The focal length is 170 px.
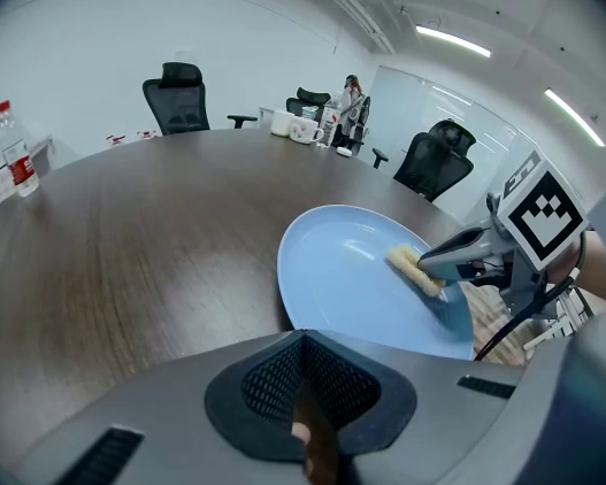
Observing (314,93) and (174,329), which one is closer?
(174,329)

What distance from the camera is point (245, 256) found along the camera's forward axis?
18.9cm

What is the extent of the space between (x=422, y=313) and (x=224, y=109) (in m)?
3.161

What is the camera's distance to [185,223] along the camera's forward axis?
0.201 m

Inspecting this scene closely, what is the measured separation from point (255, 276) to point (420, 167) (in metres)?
1.457

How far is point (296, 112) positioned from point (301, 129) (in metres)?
1.561

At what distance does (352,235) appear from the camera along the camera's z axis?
256mm

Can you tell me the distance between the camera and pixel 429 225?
403mm

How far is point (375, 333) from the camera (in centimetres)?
15.2

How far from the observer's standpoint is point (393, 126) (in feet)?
11.613

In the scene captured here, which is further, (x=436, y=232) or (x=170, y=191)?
(x=436, y=232)

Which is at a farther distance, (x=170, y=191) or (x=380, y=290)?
(x=170, y=191)

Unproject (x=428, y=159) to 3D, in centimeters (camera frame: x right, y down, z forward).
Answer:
(90.8, -61.5, 104.4)

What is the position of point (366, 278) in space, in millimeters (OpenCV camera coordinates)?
(78, 45, 205)

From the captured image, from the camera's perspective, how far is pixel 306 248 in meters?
0.207

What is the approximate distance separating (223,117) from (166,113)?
164.5 cm

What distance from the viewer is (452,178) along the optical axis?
41.50 inches
